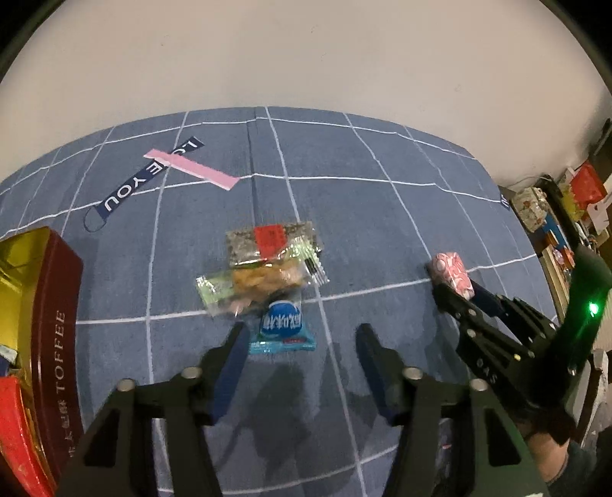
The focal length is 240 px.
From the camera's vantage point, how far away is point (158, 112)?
9.69 inches

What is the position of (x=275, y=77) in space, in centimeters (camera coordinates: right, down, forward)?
(-3.7, -26.6, 25.6)

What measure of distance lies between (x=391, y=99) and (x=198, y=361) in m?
0.448

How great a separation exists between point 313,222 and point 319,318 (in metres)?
0.084

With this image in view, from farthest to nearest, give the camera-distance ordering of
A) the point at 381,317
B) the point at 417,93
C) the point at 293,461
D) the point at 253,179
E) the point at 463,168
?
the point at 463,168 → the point at 417,93 → the point at 253,179 → the point at 381,317 → the point at 293,461

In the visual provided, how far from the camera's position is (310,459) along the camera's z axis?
112 millimetres

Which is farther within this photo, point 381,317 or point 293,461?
point 381,317

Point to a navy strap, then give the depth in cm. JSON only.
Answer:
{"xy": [145, 179], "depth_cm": 19.0}

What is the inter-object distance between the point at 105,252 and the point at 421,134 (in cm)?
51.4

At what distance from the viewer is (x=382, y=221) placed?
0.719 ft

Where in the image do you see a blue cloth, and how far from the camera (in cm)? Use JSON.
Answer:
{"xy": [383, 237], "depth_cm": 21.0}

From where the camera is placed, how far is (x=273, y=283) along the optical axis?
5.06 inches

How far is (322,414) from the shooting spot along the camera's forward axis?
0.424ft

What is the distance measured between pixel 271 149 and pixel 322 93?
159 millimetres

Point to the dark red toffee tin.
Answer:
(49,325)

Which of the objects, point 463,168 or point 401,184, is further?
point 463,168

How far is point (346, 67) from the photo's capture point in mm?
255

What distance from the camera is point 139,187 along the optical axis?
0.605ft

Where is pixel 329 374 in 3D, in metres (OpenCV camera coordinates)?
(0.018, 0.073, 0.143)

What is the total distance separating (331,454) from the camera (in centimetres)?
11.5

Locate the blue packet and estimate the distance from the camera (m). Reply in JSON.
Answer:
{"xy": [282, 328], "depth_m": 0.133}
